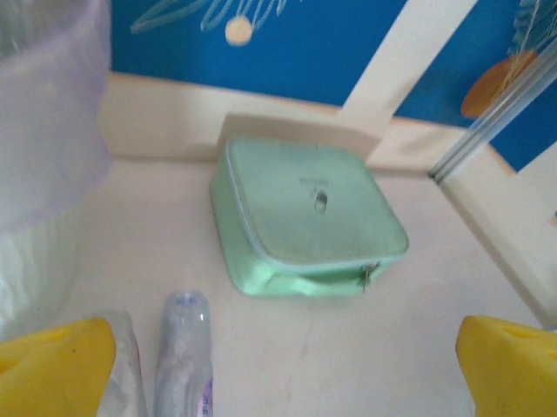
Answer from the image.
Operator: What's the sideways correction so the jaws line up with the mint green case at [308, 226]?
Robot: Roughly 3.5 cm right for the mint green case at [308, 226].
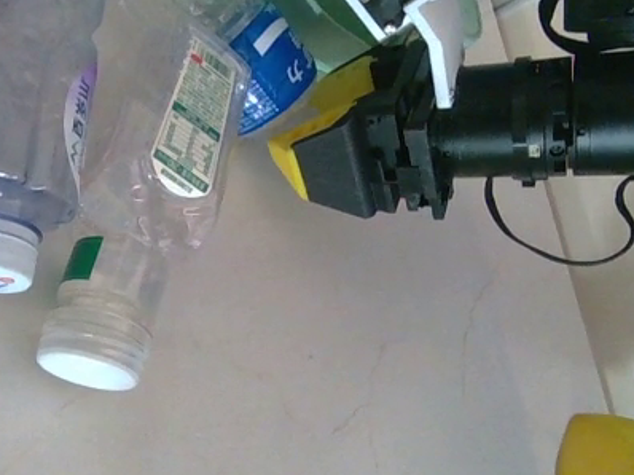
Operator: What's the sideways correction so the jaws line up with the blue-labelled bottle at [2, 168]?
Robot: Roughly 8.0 cm left for the blue-labelled bottle at [2, 168].
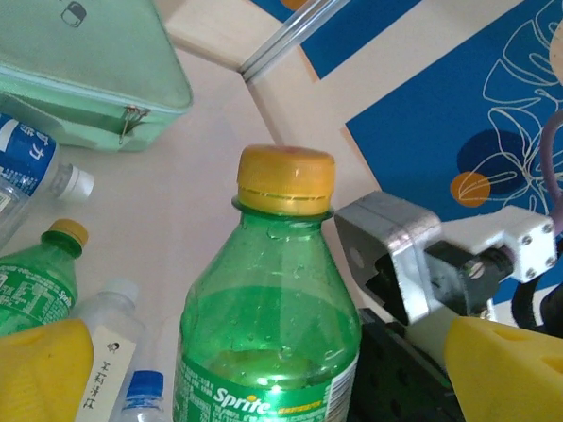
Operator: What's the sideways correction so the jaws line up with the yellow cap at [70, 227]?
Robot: Roughly 15.4 cm left for the yellow cap at [70, 227].
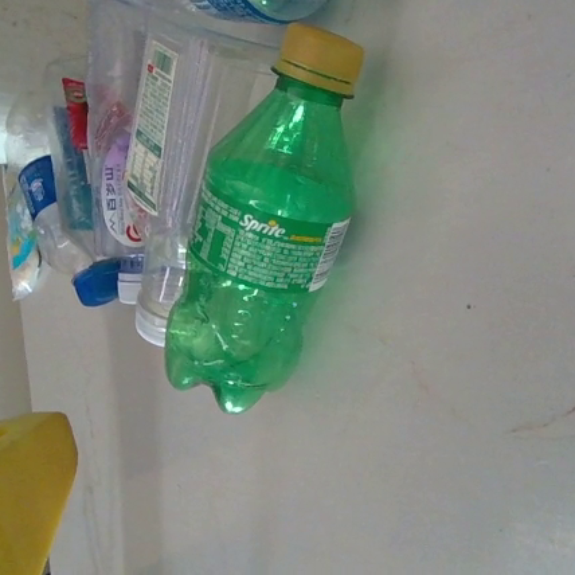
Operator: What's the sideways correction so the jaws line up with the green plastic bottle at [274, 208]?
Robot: Roughly 2.1 cm left for the green plastic bottle at [274, 208].
